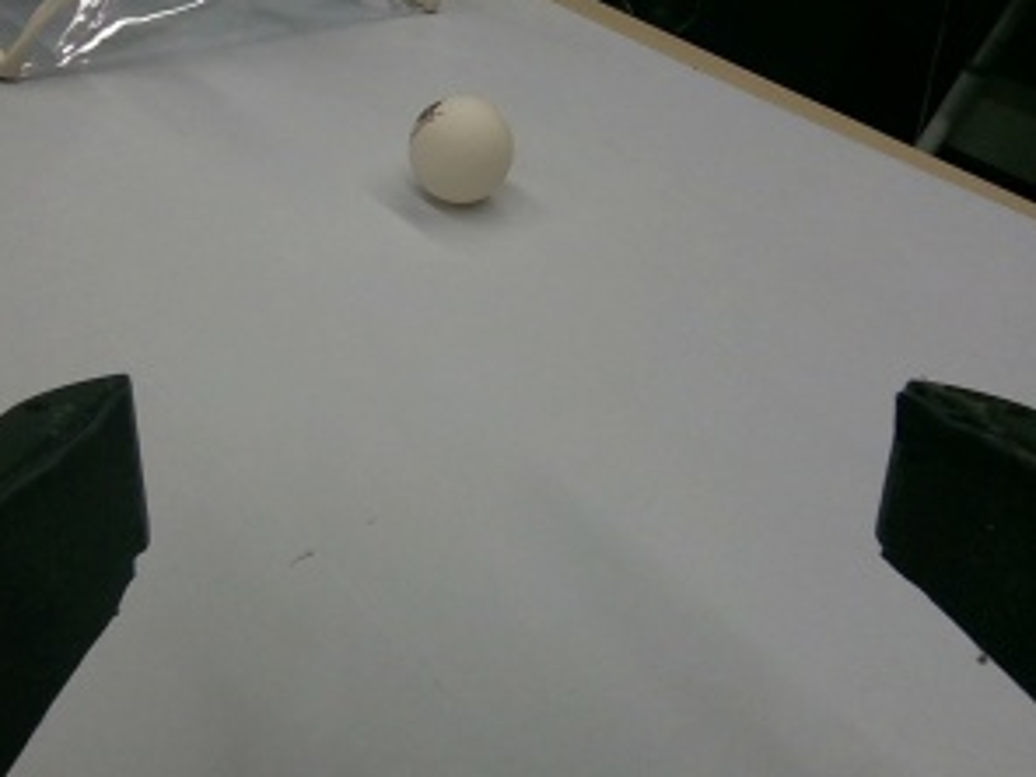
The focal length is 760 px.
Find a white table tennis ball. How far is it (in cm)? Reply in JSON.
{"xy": [460, 152], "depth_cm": 27.3}
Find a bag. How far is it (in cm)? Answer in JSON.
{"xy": [54, 1], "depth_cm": 30.7}
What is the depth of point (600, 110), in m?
0.383
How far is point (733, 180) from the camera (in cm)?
34.9
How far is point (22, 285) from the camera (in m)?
0.226
